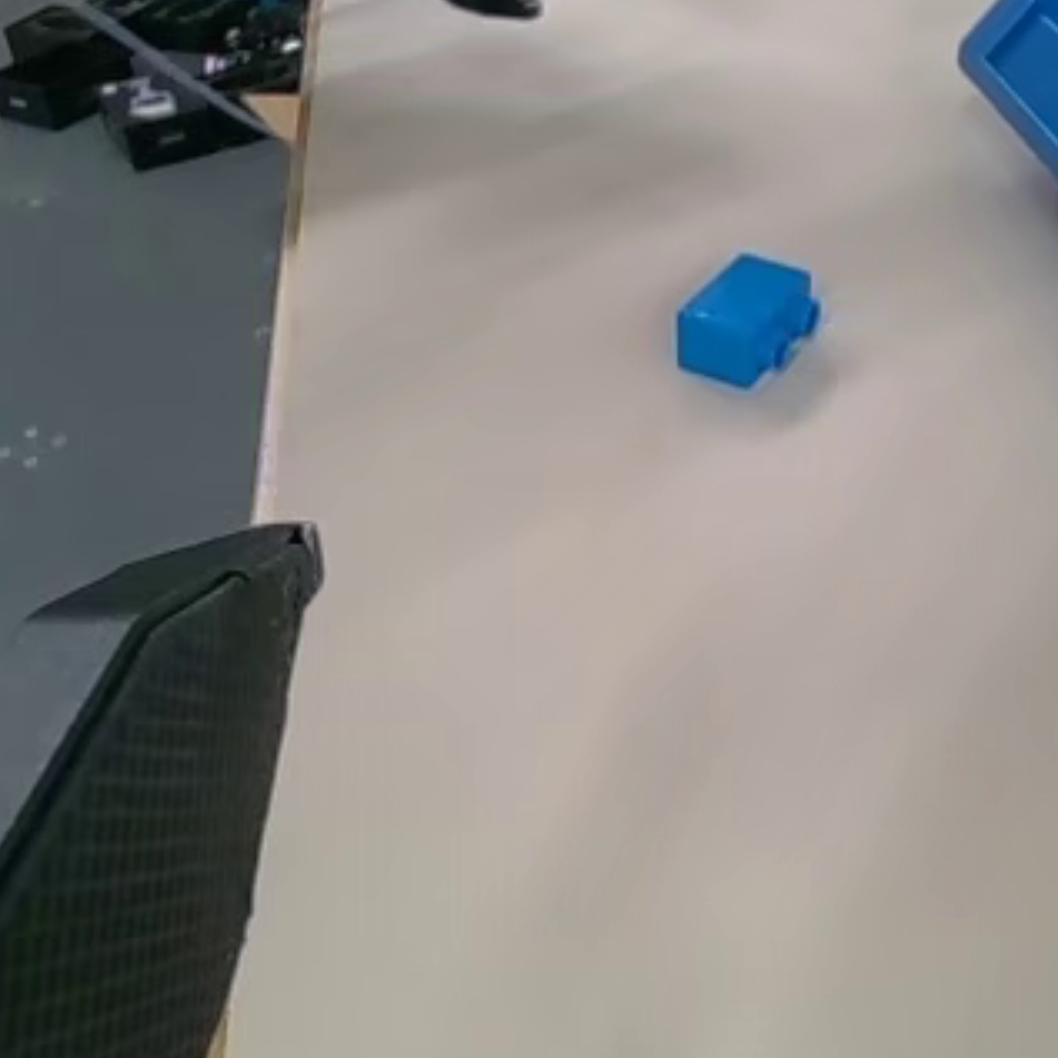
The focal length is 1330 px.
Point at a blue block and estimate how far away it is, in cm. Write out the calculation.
Pixel: (755, 308)
Edges: (698, 371), (797, 272)
Span in pixels = sqrt((797 - 698)^2 + (371 - 272)^2) = 140 px
Actual span ≈ 3.2 cm
Distance from the camera = focal length * actual span / span in pixels = 1330 * 3.2 / 140 = 30.4 cm
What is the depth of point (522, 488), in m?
0.267
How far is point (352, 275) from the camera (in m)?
0.333
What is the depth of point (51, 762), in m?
0.064
